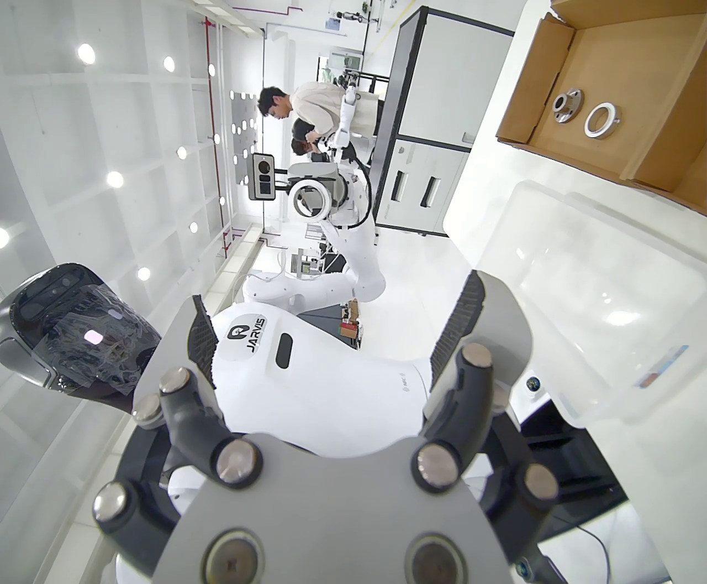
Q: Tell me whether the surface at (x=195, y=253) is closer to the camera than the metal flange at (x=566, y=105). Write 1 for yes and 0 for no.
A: 0
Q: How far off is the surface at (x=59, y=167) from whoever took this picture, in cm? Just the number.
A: 282.0
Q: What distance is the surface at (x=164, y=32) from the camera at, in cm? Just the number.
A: 380.9
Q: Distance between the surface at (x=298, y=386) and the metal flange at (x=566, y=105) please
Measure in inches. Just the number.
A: 24.9
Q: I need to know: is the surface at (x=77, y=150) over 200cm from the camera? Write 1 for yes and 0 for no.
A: 1
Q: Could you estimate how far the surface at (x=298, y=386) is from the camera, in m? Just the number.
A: 0.395
